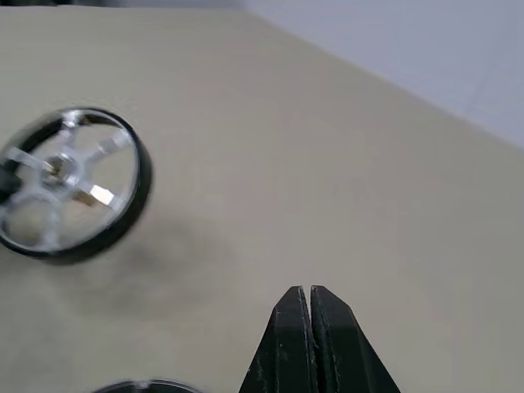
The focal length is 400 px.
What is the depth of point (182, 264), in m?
0.257
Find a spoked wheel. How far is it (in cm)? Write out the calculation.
Position in the image: (81, 161)
Edges: (48, 259), (94, 108)
Size in the image = sqrt((94 - 48)**2 + (259 - 108)**2) = 158 px
Physical size ~ 8.1 cm
Depth = focal length * physical size / size in the image = 400 * 8.1 / 158 = 20.5 cm
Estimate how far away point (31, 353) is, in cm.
19.2
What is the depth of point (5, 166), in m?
0.208
